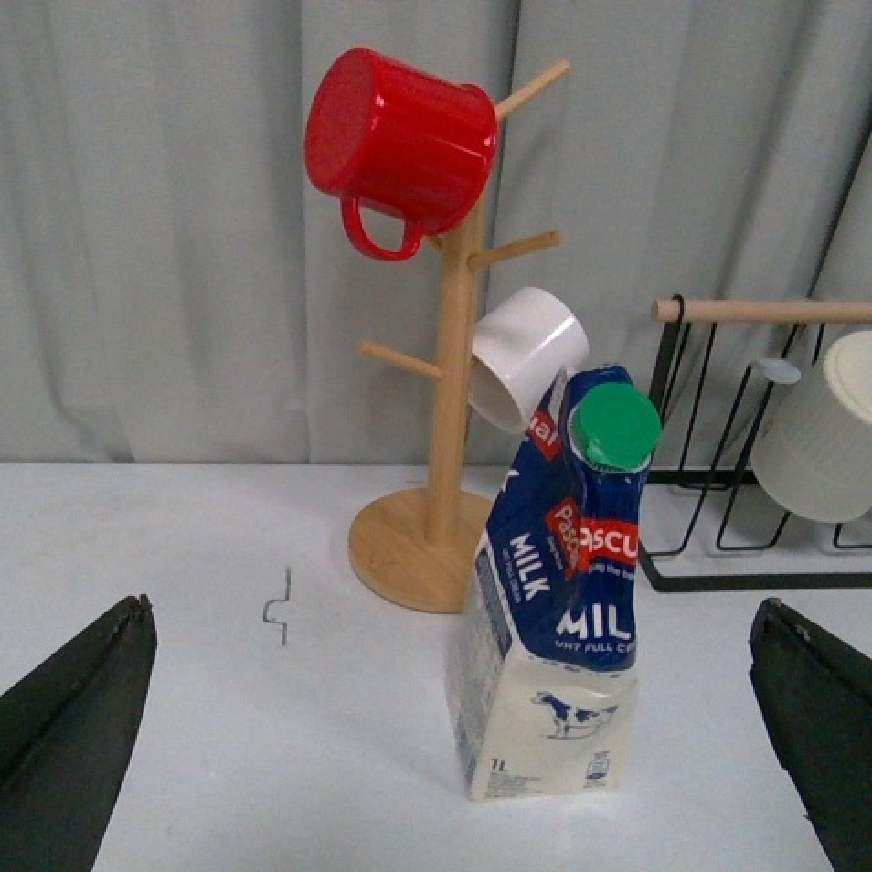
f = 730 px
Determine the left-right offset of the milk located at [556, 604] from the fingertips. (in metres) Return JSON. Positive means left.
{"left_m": -0.06}
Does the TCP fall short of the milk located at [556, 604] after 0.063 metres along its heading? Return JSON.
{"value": true}
